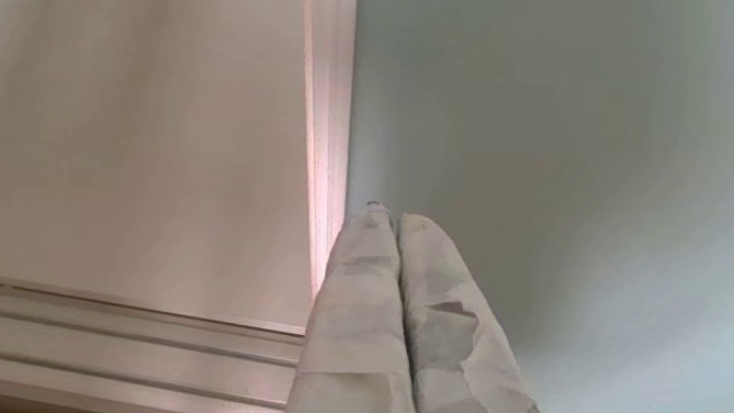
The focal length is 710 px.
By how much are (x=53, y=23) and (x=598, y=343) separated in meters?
0.711

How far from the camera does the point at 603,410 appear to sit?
468 mm

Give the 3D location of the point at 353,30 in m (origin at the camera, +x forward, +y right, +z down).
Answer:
(0.231, -0.005, -0.055)

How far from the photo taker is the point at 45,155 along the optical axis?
730mm

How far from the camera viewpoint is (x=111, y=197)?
0.712 m

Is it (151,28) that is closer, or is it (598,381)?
(598,381)

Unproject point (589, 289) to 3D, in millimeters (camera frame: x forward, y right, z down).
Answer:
(344, 106, 40)

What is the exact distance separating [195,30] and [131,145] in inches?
6.61

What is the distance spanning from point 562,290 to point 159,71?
1.911 ft

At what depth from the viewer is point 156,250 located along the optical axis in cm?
68.7

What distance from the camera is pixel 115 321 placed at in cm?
65.0

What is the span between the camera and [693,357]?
0.390 meters

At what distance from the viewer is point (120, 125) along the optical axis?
754mm

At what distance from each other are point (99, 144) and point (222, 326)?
0.807 feet

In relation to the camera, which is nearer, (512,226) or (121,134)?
(512,226)

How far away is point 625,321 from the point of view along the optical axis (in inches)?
14.34

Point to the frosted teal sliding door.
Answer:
[663, 147]

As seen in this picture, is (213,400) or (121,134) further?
(121,134)
